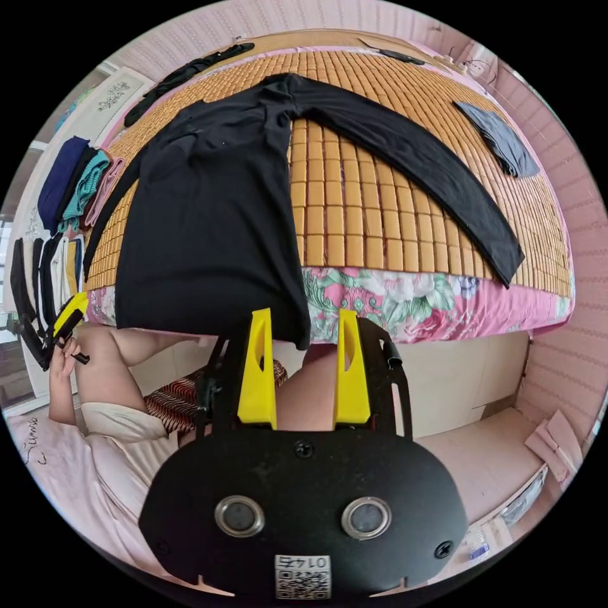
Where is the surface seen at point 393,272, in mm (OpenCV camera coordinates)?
(107, -45, 193)

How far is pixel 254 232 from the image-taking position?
204 mm

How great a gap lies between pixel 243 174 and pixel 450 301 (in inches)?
12.95

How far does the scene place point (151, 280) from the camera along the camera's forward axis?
234mm

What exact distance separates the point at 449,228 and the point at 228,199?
0.303m

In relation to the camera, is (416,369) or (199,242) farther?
(416,369)

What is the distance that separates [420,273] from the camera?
189 millimetres

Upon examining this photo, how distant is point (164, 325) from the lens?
0.832 feet

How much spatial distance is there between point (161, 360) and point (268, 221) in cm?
123.0

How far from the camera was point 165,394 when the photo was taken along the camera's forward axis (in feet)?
1.276

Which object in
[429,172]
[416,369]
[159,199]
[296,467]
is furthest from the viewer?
[416,369]

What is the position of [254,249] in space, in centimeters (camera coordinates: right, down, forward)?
(-6.0, -7.6, 20.6)

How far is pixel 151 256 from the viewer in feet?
0.755

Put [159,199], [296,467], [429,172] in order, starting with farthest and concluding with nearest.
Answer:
[159,199]
[429,172]
[296,467]

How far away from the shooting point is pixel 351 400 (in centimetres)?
6.3

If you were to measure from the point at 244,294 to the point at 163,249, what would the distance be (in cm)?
17.4

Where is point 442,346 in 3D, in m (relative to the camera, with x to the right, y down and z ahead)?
(0.634, 0.161, 0.652)

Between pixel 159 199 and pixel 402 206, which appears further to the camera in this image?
pixel 159 199

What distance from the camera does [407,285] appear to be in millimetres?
191

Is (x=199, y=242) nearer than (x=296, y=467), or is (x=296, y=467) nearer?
(x=296, y=467)

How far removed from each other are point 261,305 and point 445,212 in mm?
279

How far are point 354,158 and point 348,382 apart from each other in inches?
10.65

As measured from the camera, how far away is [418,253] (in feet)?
0.610
